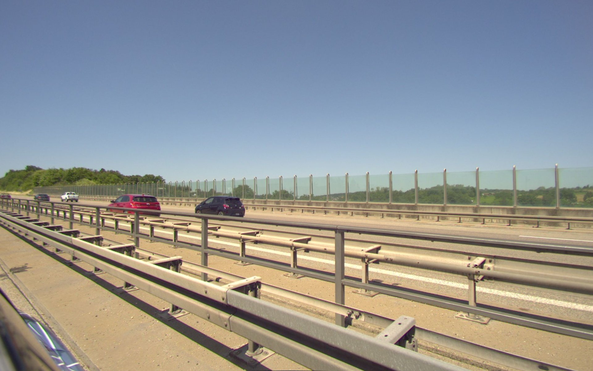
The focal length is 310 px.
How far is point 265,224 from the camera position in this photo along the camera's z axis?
1727cm

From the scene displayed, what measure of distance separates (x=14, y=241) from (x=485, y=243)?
14.9m

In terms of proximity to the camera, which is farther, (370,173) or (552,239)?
(370,173)

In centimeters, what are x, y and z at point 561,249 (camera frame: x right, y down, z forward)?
(854, 201, 976)

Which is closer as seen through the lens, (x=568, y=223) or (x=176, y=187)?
(x=568, y=223)

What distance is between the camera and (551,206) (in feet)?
58.3

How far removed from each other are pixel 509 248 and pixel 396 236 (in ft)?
13.3

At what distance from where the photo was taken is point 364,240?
440 inches

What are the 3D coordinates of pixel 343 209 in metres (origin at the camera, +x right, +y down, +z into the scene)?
(4.39, 2.04, 26.36)

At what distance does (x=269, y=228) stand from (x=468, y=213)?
1298 centimetres

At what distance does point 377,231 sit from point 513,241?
5226 millimetres

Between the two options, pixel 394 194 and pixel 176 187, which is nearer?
pixel 394 194

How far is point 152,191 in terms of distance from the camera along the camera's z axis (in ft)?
170

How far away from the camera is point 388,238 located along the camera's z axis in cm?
1184

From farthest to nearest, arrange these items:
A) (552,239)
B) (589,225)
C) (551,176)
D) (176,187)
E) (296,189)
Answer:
1. (176,187)
2. (296,189)
3. (551,176)
4. (589,225)
5. (552,239)

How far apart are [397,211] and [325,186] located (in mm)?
7702

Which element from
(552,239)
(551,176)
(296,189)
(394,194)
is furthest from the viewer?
(296,189)

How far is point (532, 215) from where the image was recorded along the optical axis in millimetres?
18145

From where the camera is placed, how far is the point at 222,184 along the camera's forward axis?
38960 millimetres

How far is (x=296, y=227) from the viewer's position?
53.1 ft

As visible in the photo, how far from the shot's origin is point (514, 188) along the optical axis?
18861 mm

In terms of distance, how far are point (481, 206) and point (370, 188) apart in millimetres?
8026

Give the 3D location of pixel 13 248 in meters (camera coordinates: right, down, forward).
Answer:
(-7.01, 1.56, 7.77)
